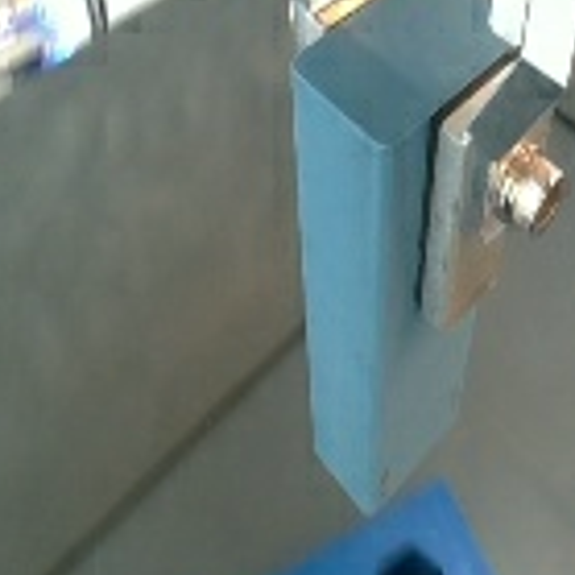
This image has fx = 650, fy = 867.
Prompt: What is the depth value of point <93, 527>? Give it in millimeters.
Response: Around 442 mm.

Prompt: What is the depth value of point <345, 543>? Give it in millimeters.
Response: Around 373 mm.

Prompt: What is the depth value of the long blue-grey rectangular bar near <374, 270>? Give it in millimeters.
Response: Around 130 mm.

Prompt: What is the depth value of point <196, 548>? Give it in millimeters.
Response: Around 435 mm.

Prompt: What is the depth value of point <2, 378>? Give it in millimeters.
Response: Around 406 mm.

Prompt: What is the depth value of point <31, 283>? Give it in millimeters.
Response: Around 412 mm.

